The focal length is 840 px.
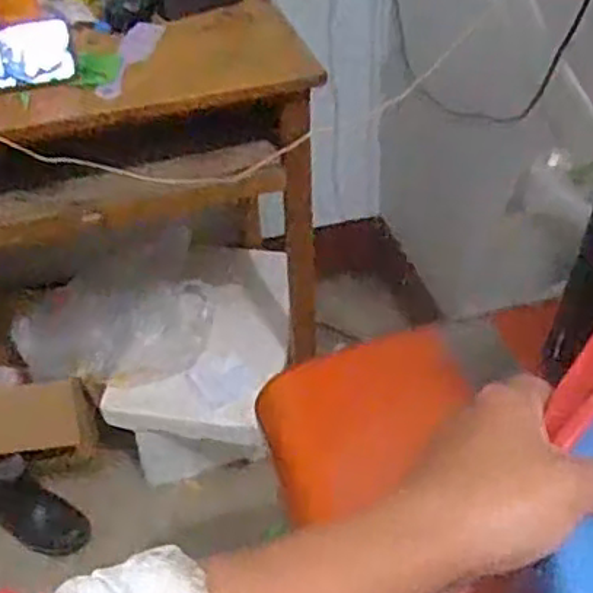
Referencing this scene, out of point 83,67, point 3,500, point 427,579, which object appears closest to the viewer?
point 427,579

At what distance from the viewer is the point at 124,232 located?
1.276 meters

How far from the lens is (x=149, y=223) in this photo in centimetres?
129.6

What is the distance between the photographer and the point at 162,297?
4.314ft

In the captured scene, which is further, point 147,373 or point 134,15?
point 147,373

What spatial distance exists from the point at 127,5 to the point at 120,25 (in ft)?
0.092

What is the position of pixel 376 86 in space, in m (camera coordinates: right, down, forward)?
(0.131, -0.344, 1.392)

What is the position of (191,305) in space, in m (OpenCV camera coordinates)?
(-0.169, 0.014, 1.340)

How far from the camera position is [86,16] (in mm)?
1044

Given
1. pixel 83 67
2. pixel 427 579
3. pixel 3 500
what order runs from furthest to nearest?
pixel 3 500
pixel 83 67
pixel 427 579

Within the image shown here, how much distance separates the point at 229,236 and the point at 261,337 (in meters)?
0.173

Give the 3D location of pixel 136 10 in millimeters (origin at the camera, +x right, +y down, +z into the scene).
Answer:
(-190, -339, 999)

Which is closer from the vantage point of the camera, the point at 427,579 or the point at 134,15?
the point at 427,579

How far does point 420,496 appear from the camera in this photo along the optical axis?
0.296 meters

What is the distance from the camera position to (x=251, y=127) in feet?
3.372

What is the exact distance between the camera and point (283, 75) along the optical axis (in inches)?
38.57

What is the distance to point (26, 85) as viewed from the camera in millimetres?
918

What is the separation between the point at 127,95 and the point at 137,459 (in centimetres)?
62.5

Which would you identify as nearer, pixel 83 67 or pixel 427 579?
pixel 427 579

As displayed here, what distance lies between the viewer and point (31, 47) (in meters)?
0.908

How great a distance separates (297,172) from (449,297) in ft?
1.076

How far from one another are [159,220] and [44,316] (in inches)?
9.19

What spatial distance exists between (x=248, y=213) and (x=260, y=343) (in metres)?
0.216
